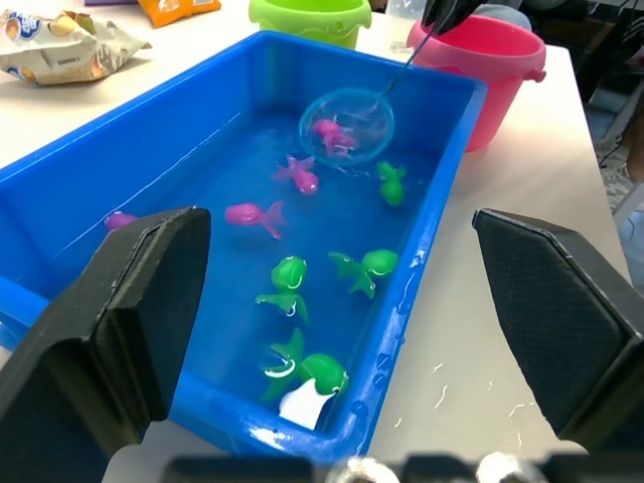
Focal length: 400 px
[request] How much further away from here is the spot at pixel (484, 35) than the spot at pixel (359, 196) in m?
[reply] 0.105 meters.
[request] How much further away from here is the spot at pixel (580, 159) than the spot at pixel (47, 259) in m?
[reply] 0.188 meters.
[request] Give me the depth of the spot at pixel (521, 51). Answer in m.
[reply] 0.383 meters.
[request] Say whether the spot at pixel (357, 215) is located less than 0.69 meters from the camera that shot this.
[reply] Yep.
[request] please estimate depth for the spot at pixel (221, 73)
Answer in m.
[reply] 0.305 meters.
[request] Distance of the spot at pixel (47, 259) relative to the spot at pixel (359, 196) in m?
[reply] 0.198 meters.
